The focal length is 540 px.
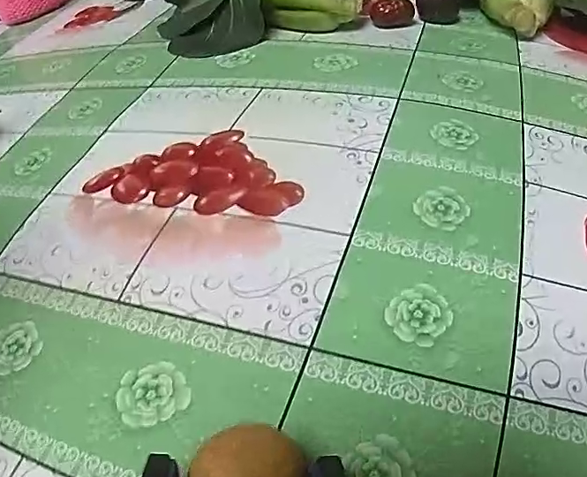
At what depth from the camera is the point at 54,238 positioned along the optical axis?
0.666ft

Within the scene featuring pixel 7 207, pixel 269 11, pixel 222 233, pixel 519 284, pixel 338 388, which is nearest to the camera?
pixel 338 388

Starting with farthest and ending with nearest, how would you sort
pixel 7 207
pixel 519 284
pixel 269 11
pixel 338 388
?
pixel 269 11 → pixel 7 207 → pixel 519 284 → pixel 338 388

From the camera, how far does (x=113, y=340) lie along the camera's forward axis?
163mm

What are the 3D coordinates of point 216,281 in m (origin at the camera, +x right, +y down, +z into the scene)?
(-0.025, 0.014, 0.176)

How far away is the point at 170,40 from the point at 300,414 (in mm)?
279

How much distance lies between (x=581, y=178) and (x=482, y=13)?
0.186 metres

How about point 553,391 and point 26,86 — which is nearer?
point 553,391

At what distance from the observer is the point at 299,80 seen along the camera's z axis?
0.271 meters

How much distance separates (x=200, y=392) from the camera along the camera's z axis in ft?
0.480

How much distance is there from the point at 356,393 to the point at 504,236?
0.081 meters

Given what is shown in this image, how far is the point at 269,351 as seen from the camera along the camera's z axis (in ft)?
0.508

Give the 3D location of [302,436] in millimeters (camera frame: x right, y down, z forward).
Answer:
(3, 51, 134)

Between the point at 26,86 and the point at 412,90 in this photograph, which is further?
the point at 26,86

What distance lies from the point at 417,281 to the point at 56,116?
224 millimetres

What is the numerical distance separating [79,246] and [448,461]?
0.152m

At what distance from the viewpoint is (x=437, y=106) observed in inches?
9.51

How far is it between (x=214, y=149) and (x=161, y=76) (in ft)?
0.313

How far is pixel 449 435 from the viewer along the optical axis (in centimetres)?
13.0

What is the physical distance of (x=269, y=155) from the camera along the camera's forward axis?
0.224 metres

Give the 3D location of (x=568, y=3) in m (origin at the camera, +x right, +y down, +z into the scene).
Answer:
(0.179, -0.158, 0.298)

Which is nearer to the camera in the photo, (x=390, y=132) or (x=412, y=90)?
(x=390, y=132)

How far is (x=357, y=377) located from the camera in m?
0.146
